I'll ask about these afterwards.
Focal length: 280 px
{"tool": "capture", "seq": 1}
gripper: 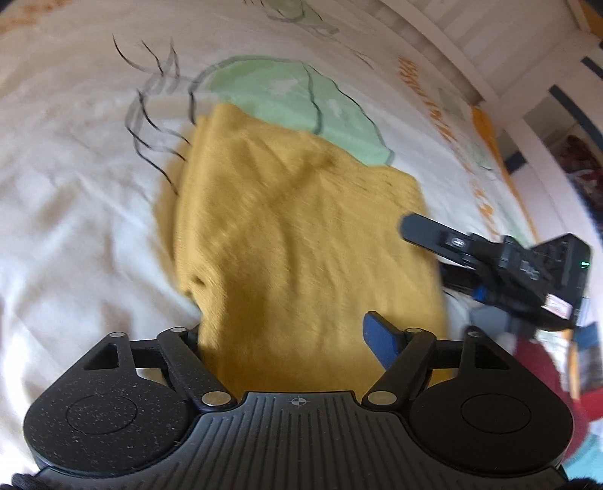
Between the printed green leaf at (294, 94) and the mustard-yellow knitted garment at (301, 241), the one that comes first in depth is the mustard-yellow knitted garment.
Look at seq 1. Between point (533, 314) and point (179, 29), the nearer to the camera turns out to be point (533, 314).
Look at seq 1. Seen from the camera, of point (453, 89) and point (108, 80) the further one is point (453, 89).
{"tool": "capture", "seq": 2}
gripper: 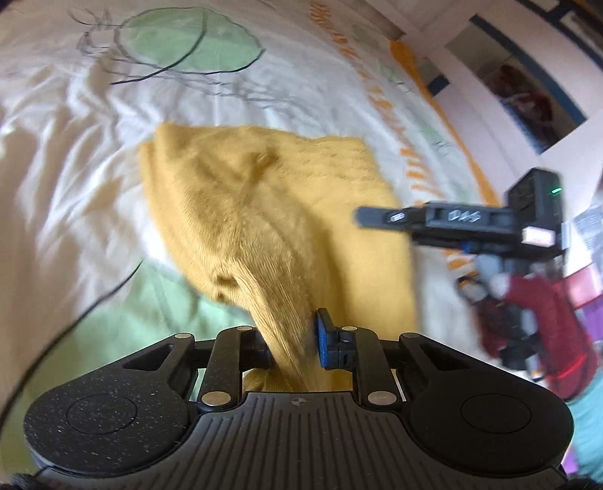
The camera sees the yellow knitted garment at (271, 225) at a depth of 0.156 metres.
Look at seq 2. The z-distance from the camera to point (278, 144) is 0.215 metres.
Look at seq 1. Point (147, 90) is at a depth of 0.167 metres.
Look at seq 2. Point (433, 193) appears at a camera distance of 0.427 metres.
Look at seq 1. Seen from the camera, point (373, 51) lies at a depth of 0.608 metres.
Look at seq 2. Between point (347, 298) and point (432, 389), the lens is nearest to point (432, 389).
